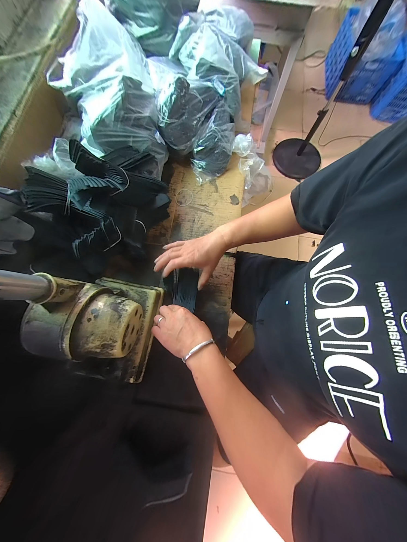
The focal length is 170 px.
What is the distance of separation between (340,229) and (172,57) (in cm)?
78.4

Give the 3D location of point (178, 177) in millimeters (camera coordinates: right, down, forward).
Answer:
(-79, -297, 553)

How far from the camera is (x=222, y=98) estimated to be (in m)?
0.494

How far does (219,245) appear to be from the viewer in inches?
14.27

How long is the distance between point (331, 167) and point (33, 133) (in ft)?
2.095

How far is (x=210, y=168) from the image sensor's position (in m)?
0.528

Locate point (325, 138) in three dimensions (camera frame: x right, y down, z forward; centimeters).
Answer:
(102.3, -111.1, 145.9)

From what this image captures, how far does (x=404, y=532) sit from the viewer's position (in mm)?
133

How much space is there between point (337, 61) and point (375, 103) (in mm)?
492

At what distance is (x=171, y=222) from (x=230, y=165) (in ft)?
0.866

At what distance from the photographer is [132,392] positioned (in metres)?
0.421

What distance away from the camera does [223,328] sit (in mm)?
448

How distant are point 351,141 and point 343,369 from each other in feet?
6.905

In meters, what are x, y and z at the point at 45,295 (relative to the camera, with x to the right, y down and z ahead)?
(-0.200, 0.031, 0.220)

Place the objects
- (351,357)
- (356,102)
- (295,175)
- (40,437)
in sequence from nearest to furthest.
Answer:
1. (351,357)
2. (40,437)
3. (295,175)
4. (356,102)

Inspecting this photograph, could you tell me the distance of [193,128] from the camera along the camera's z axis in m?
0.470

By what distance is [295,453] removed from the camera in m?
0.222

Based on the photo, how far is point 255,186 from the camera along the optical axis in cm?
118.0

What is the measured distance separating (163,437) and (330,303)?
1.446 feet

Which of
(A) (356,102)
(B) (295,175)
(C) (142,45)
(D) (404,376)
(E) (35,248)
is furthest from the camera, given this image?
(A) (356,102)

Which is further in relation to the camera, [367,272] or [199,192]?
[199,192]

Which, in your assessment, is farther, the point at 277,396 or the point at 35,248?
the point at 35,248

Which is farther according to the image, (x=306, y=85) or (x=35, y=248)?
(x=306, y=85)
